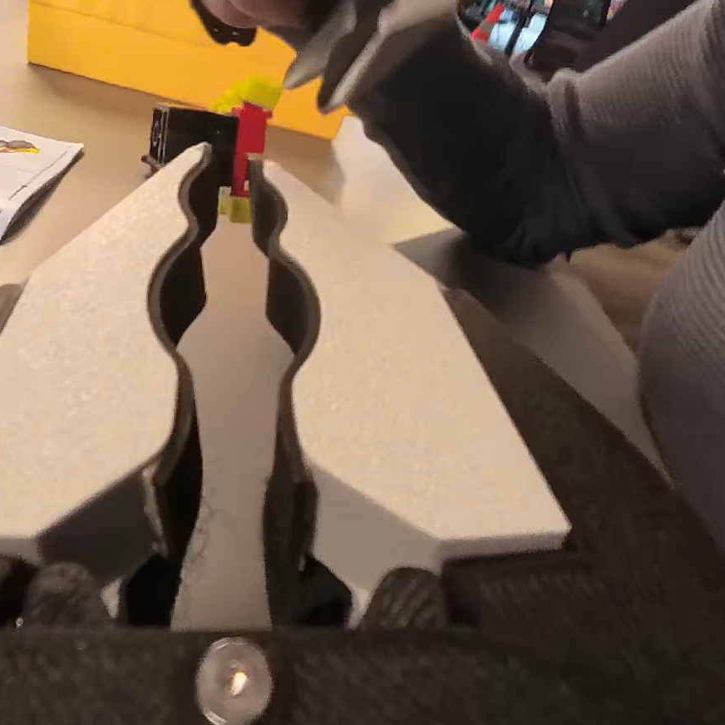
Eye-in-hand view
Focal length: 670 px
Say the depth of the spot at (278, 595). 19.7 centimetres
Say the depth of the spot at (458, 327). 9.3 centimetres
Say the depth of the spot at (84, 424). 7.4 centimetres
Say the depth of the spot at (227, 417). 24.3 centimetres
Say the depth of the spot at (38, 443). 7.1 centimetres
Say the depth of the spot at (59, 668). 5.3 centimetres
